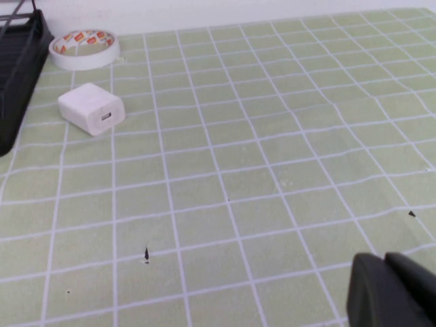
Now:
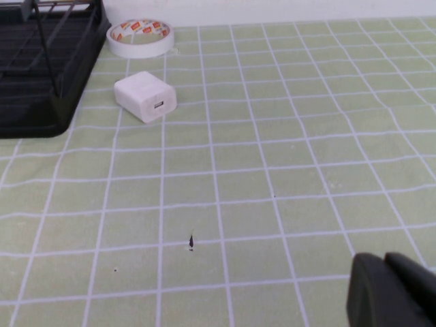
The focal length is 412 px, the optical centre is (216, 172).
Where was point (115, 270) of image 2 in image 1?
[68, 291]
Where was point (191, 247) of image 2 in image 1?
[147, 260]
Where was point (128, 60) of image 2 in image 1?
[73, 72]
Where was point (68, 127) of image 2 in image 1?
[12, 147]
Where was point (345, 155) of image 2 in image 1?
[295, 153]
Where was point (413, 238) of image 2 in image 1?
[363, 228]
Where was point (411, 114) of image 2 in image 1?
[355, 107]
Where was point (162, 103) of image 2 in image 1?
[110, 114]
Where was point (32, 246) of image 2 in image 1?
out of view
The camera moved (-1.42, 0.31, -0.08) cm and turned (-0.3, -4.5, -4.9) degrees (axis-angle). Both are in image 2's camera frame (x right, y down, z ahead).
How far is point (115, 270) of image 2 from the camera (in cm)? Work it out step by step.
Match in image 1: (68, 291)
Lens distortion: small
Without the rotation = (68, 291) rotated by (0.3, 4.5, 4.9) degrees = (95, 274)
Parallax in x = 95 - 115 = -20 px
Pixels from centre = 95 - 216 = -121 px
Depth = (focal length * move right - pixels from centre * move ahead) / parallax = (412 * (-1.42) - (-121) * (-0.08)) / (-20) = (-585.04 - 9.68) / (-20) = -594.72 / (-20) = 29.7 cm
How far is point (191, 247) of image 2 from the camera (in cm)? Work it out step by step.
Match in image 1: (147, 260)
Lens distortion: small
Without the rotation = (147, 260) rotated by (0.3, 4.5, 4.9) degrees = (173, 252)
Parallax in x = 173 - 191 = -18 px
Pixels from centre = 173 - 216 = -43 px
Depth = (focal length * move right - pixels from centre * move ahead) / parallax = (412 * (-1.42) - (-43) * (-0.08)) / (-18) = (-585.04 - 3.44) / (-18) = -588.48 / (-18) = 32.7 cm
